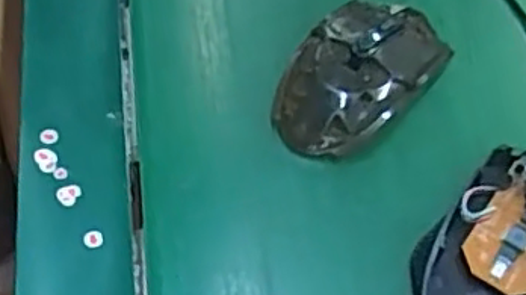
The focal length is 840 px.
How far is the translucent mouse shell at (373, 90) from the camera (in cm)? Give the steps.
Endpoints: (420, 11), (285, 145)
Real size ≈ 9.4 cm
Size in the image = √((420 − 285)² + (145 − 11)²) = 190 px
Distance from the camera = focal length × real size / size in the image = 840 × 9.4 / 190 = 41.6 cm
